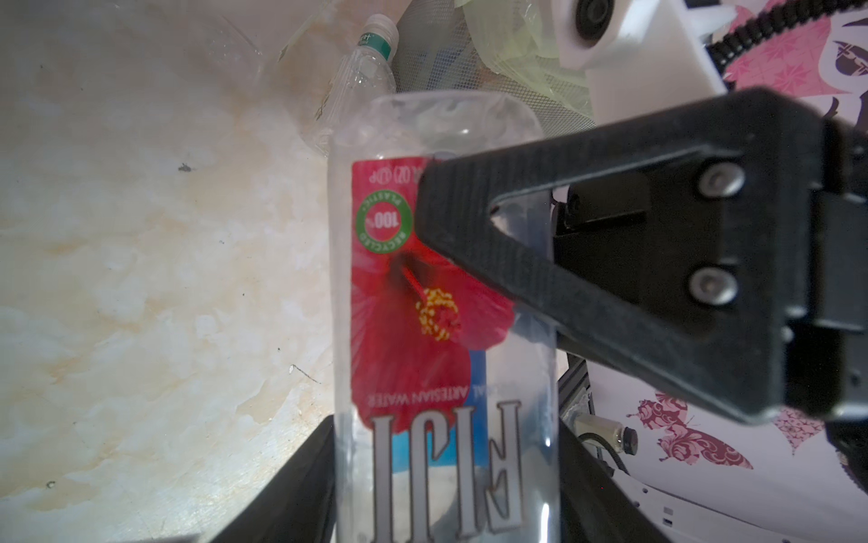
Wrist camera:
alignment move for the bottle at 363,82? Answer in a sentence.
Answer:
Slide 7.3 centimeters left and 10.0 centimeters up.
Left of the end effector or right of it, where's the white cap at 378,23? Answer in a sentence.
Answer:
I'm going with left.
How much further along its pointing direction must the tool tip go to reach the level of the bottle at 363,82? Tell me briefly.
Answer:
Around 29.2 centimeters to go.
gripper pushed 75 centimeters where it points... still short of the white cap at 378,23?
Answer:
no
